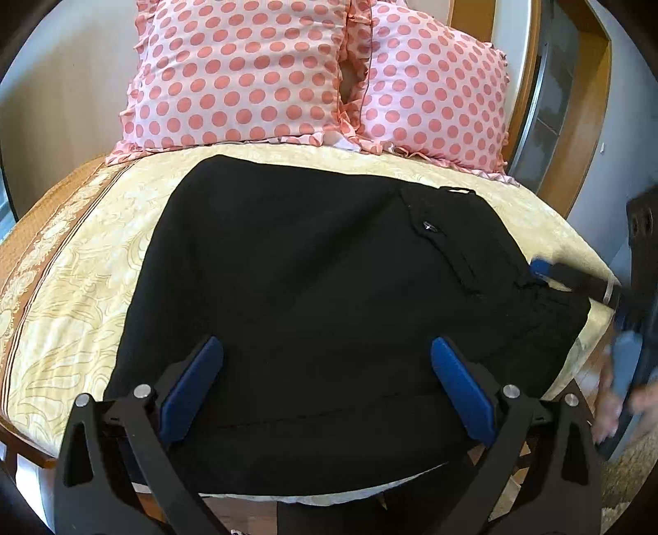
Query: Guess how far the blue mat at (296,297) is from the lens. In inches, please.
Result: I don't see a blue mat.
